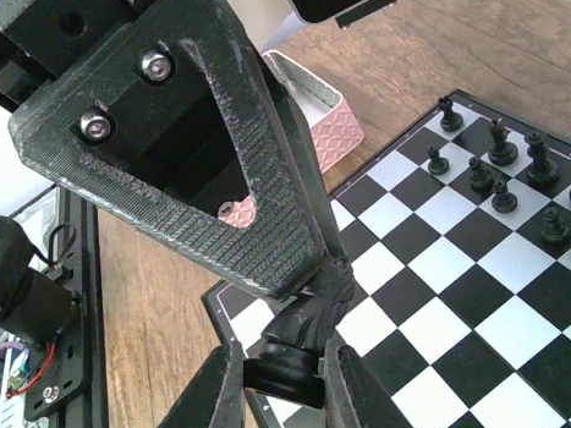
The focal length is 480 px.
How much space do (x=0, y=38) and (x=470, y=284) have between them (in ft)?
0.902

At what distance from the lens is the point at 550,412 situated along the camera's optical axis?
0.785ft

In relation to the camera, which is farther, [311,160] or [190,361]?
[190,361]

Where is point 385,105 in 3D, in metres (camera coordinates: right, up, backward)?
(0.098, 0.106, -0.465)

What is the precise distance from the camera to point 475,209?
0.328m

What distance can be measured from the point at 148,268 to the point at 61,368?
12.2 cm

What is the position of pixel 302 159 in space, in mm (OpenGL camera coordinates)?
(4, 13, -115)

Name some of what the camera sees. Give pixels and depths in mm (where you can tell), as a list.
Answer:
- pink tray (314, 110)
- black knight (314, 306): 96 mm

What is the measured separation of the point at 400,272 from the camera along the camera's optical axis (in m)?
0.327

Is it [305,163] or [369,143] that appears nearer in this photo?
[305,163]

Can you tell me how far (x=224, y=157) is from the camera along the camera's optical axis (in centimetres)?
14.6

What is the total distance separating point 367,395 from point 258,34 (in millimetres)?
131

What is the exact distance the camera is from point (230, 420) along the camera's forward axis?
2.78 inches

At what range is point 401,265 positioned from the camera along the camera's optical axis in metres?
0.329

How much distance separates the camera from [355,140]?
445mm

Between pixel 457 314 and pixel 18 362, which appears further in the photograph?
pixel 18 362

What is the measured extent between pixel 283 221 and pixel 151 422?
337 mm

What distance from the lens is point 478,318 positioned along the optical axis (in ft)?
0.930
